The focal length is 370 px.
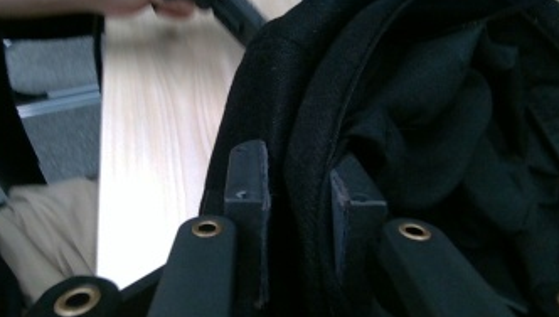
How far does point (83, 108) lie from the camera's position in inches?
46.60

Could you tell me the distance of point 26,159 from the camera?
0.471 m

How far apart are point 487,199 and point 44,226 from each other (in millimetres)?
370

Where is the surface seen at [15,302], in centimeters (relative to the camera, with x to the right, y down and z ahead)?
(-21.6, 11.8, 28.7)

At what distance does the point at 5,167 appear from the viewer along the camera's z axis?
1.491 ft

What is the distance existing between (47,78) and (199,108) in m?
1.249

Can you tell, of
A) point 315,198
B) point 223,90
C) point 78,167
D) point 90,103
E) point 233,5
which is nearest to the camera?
point 315,198

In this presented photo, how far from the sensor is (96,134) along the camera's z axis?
44.33 inches

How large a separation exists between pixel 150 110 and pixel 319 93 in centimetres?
23.3

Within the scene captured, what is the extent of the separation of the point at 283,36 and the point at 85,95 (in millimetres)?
1292

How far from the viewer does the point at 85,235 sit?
1.128 ft

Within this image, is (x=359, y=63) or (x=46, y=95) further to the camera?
(x=46, y=95)

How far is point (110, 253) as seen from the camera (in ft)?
0.748

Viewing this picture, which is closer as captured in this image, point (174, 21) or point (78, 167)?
point (174, 21)

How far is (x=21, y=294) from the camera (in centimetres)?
29.6

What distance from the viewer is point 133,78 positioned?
316mm

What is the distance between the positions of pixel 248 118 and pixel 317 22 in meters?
0.037

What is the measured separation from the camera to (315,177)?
0.284 ft

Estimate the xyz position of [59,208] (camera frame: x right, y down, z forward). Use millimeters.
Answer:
(-222, 50, 355)

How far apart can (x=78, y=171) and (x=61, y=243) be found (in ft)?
2.685

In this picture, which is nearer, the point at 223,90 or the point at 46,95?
the point at 223,90

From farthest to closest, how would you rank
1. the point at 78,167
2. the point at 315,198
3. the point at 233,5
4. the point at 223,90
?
the point at 78,167
the point at 223,90
the point at 233,5
the point at 315,198

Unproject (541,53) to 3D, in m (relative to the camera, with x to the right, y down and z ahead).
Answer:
(0.115, -0.047, 0.167)
